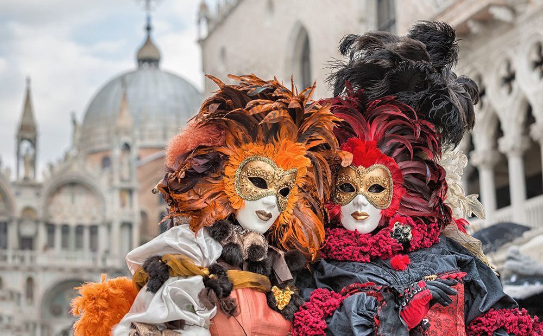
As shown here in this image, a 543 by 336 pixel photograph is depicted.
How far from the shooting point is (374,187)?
3102mm

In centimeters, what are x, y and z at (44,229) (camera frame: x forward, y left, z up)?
(2594, 776, -210)

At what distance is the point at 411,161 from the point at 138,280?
122cm

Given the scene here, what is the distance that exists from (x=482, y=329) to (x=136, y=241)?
24.5m

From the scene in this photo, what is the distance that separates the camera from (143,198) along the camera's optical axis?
3219cm

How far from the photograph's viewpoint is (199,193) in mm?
2836

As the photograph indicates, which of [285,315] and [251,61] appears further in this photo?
[251,61]

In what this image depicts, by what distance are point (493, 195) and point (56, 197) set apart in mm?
19115

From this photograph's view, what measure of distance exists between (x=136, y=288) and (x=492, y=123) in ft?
27.1

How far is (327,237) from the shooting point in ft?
10.1

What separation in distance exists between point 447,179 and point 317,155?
80 centimetres

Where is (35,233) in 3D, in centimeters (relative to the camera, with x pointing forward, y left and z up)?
(2586, 803, -223)

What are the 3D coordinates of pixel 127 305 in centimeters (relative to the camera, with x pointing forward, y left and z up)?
(289, 55, -52)

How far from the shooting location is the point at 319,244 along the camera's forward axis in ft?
9.80

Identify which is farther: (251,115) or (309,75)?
(309,75)

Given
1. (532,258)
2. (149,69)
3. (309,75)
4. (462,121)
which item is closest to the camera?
(462,121)

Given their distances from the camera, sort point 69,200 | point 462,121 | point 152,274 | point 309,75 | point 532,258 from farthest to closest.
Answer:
point 69,200, point 309,75, point 532,258, point 462,121, point 152,274

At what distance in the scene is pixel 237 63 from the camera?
1919cm

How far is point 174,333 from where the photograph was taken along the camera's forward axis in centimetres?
263

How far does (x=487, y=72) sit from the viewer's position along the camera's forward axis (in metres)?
9.94

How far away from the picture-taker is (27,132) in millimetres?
28688

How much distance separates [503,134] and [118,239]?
1769 cm

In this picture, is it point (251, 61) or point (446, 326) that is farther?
point (251, 61)
